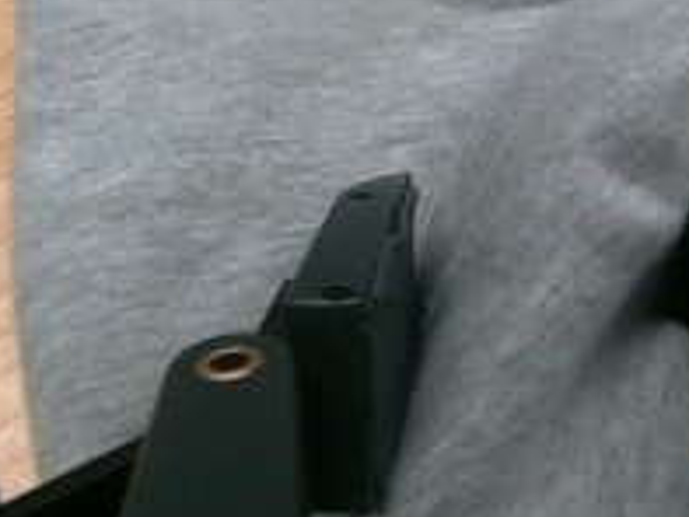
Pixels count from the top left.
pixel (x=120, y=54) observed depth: 4.9 inches
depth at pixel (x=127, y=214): 4.1 inches
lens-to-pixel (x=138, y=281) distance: 4.0 inches
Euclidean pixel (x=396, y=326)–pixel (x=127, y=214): 1.7 inches
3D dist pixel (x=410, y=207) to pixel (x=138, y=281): 1.4 inches
